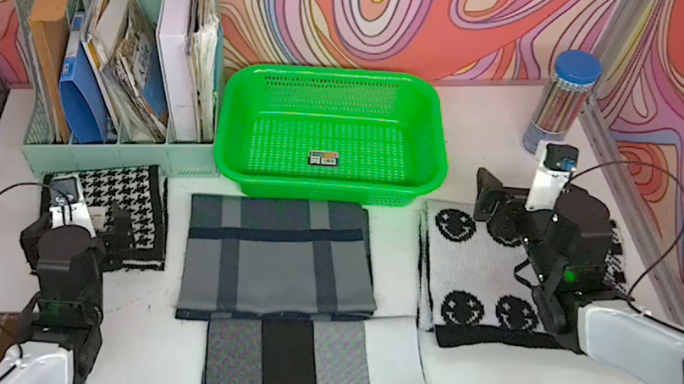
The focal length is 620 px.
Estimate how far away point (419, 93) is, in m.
1.10
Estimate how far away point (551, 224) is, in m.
0.71
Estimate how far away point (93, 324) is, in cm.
68.5
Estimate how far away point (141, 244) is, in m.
0.96
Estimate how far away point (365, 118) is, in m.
1.16
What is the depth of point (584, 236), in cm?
66.7
